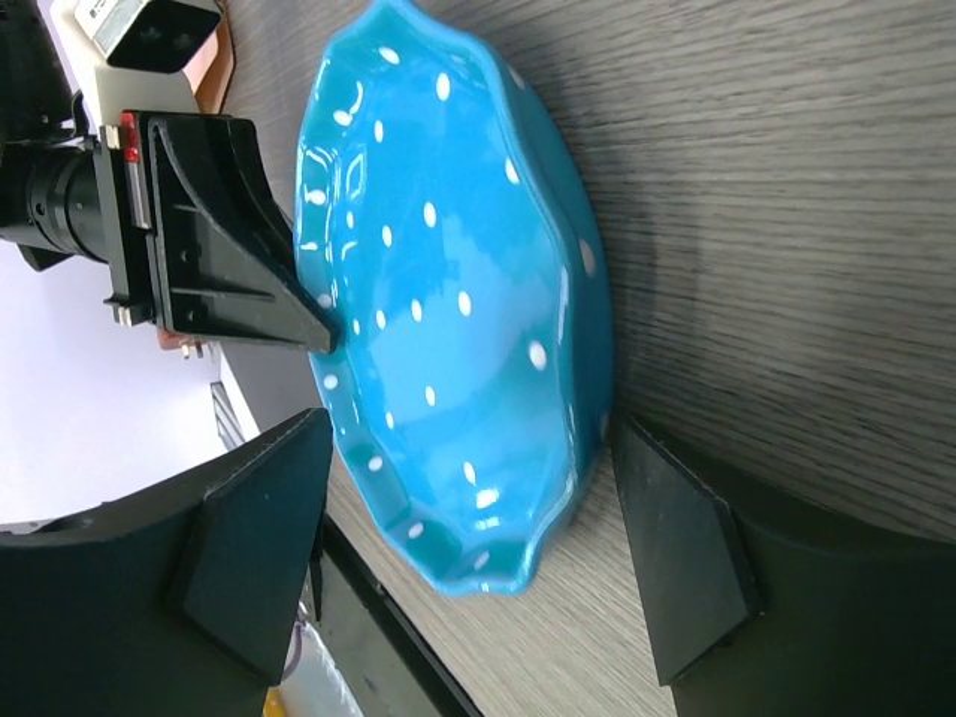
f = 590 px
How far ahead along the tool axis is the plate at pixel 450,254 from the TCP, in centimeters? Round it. About 7 centimeters along the axis.
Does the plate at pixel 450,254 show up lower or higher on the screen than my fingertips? The plate at pixel 450,254 is higher in the shot.
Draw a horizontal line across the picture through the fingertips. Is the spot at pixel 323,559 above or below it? In the picture, the spot at pixel 323,559 is below the fingertips.
